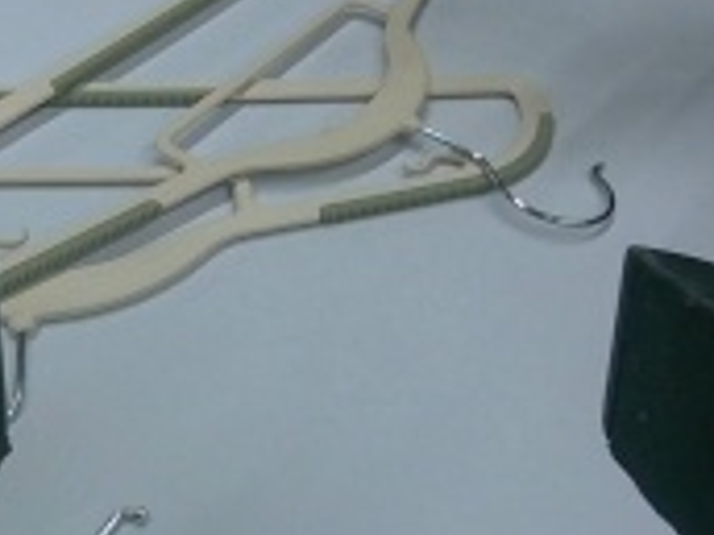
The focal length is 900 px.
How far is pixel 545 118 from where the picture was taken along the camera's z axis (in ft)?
1.275

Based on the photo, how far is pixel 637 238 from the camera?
1.144 feet

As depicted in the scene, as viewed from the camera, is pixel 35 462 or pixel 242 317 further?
pixel 242 317

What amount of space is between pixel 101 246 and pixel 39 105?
0.085 m

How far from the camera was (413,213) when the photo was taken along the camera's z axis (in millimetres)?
337

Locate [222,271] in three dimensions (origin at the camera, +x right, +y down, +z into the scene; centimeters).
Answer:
(-4.6, 0.1, 30.0)

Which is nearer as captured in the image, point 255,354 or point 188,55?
point 255,354

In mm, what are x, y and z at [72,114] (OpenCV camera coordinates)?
(-114, -61, 346)

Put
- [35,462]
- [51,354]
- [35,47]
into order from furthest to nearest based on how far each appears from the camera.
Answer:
[35,47], [51,354], [35,462]

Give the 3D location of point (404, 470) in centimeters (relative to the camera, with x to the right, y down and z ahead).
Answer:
(1.2, 5.7, 25.9)

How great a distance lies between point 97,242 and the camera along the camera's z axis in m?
0.292

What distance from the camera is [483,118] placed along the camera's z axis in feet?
1.271

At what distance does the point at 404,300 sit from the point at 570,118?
0.141 meters

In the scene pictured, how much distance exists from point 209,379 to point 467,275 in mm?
101

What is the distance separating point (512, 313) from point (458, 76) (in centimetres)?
13.6

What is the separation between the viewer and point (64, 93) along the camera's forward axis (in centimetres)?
35.0

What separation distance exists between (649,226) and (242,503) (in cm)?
19.6

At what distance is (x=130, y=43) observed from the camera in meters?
0.377

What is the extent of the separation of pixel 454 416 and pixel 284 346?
0.182 ft

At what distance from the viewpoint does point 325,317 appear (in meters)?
0.293

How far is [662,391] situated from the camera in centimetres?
9.6

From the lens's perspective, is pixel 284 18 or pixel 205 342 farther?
pixel 284 18

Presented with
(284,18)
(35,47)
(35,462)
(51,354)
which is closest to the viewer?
(35,462)
